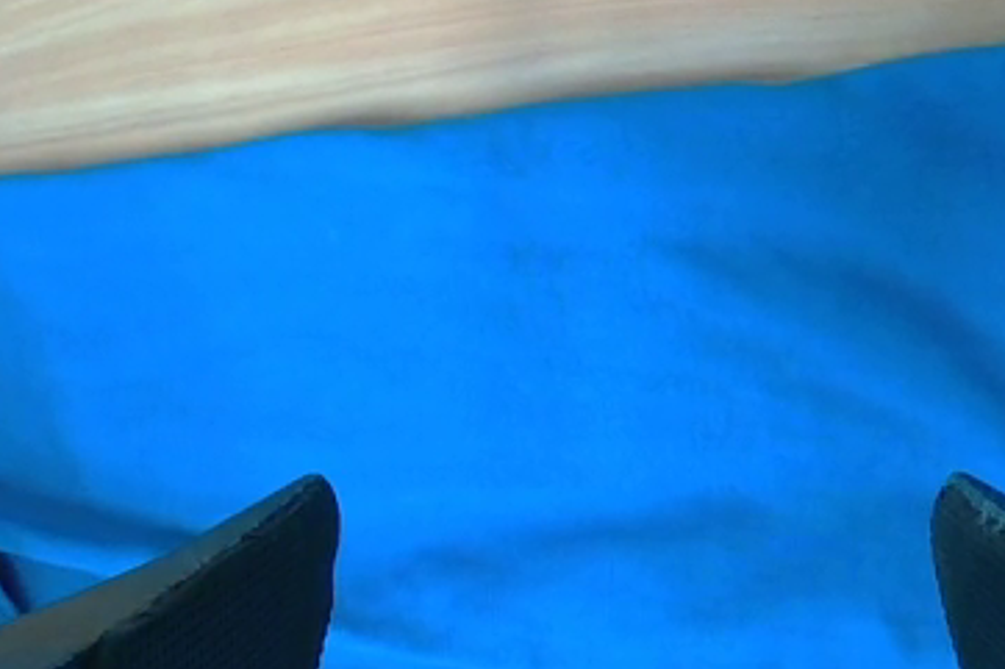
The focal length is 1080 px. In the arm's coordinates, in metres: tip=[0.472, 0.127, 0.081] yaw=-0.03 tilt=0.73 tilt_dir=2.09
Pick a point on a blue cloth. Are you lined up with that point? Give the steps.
Blue cloth: pixel (637, 370)
Spot straight below the gripper: (775, 387)
Gap right in the image ~ -0.028 m
Gap up in the image ~ 0.000 m
Image right, in the arm's axes = (cos(yaw), sin(yaw)) = (cos(-0.03), sin(-0.03)) = (1.000, -0.030)
Image up, in the arm's axes = (-sin(yaw), cos(yaw)) = (0.030, 1.000)
Move = gap right * image right + gap up * image up = -0.028 * (1.000, -0.030) + 0.000 * (0.030, 1.000) = (-0.028, 0.001) m
New position = tip + move = (0.472, 0.127) + (-0.028, 0.001) = (0.444, 0.128) m
Distance to move = sqrt((-0.028)**2 + 0.001**2) = 0.028 m
Lined up (within 0.02 m)? 0.028 >= 0.02, so no
